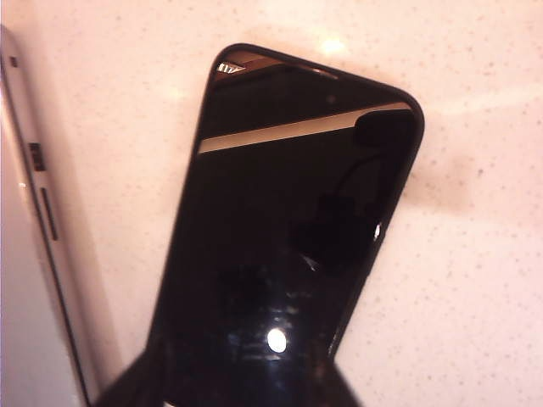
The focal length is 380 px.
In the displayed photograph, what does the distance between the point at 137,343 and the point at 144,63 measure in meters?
0.14

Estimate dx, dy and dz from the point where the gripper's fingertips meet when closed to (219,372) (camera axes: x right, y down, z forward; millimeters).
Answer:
(-17, 39, 78)

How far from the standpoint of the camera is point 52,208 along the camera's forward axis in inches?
7.24

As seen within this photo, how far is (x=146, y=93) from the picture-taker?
0.17 m

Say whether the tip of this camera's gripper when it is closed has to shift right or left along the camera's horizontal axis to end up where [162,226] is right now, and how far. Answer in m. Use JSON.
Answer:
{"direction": "left", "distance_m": 0.045}

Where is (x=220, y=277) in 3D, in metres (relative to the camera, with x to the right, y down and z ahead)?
(-0.024, 0.032, 0.164)

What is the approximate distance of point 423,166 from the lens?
0.14 meters

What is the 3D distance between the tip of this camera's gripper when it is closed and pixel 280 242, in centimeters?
6.1

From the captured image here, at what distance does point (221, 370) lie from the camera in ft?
0.57

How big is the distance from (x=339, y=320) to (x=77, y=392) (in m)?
0.14

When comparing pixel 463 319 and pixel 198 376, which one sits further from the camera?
pixel 198 376

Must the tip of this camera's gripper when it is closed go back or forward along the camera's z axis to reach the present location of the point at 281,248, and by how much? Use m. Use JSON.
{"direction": "forward", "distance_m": 0.057}

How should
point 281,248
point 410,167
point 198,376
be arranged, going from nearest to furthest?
point 410,167 → point 281,248 → point 198,376

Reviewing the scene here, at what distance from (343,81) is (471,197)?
0.06 m

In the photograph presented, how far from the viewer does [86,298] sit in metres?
0.20

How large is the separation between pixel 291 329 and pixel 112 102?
130 millimetres

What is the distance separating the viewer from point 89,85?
0.599 ft

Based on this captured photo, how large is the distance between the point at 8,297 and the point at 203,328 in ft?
0.34

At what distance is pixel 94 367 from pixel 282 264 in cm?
11.8

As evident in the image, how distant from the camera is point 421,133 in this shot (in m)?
0.13

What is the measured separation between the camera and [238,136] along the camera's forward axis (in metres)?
0.15

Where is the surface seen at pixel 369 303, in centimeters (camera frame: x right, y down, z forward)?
(3.8, 4.1, 15.6)

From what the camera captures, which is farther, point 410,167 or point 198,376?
point 198,376

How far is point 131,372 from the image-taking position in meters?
0.09

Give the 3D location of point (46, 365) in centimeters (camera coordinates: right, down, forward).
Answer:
(-11.5, 8.1, 19.2)

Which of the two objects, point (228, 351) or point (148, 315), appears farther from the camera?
point (148, 315)

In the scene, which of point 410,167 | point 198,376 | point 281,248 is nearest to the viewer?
point 410,167
